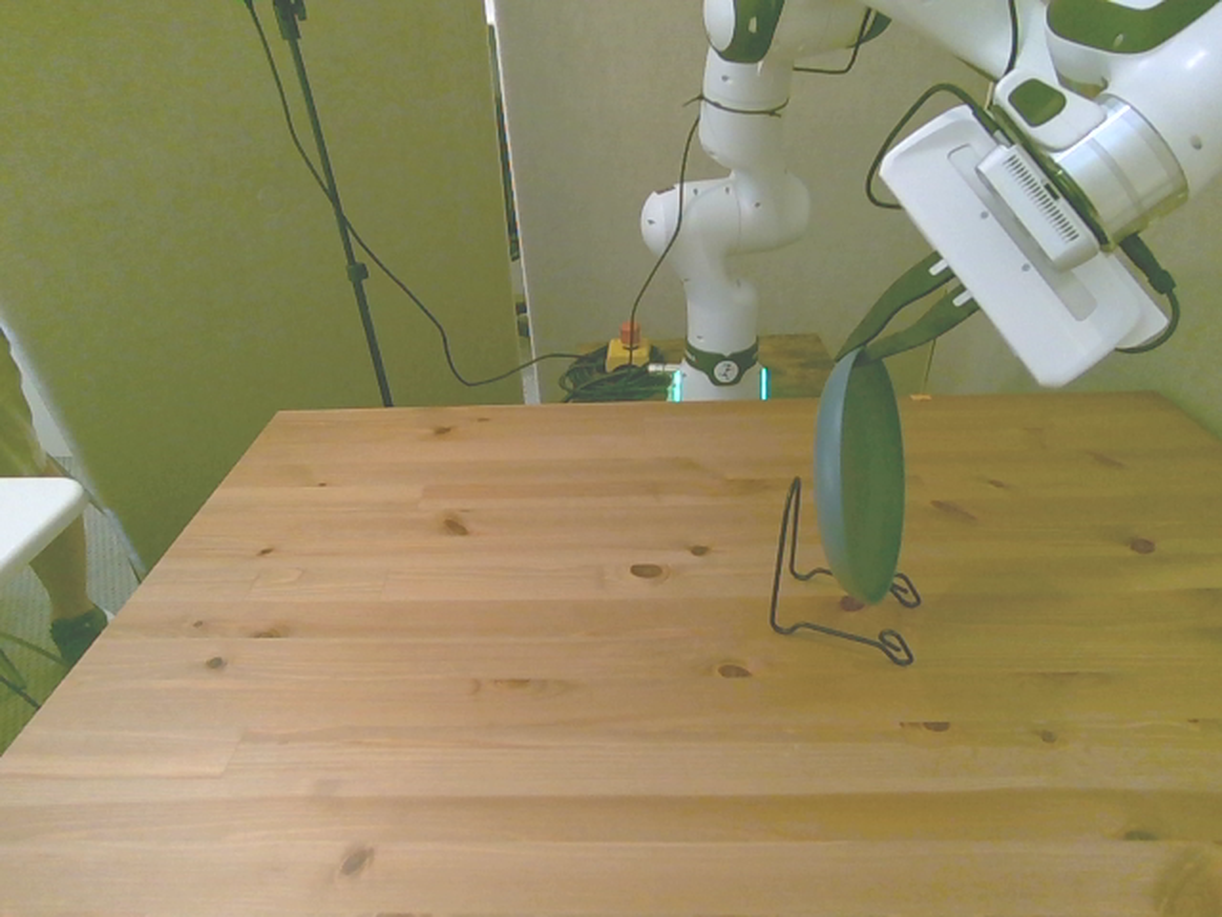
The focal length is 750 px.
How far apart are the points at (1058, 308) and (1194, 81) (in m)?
0.137
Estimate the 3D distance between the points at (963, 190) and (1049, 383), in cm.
14.0
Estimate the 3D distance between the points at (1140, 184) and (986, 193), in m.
0.086
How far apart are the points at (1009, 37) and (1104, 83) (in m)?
0.186
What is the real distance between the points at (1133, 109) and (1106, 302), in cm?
11.2
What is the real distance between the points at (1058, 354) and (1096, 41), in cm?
19.4
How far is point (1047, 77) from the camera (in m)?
0.610
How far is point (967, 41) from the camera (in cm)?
64.6
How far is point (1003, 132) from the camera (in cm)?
48.2
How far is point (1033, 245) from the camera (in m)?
0.489
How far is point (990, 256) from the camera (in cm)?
49.9
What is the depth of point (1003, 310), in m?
0.497
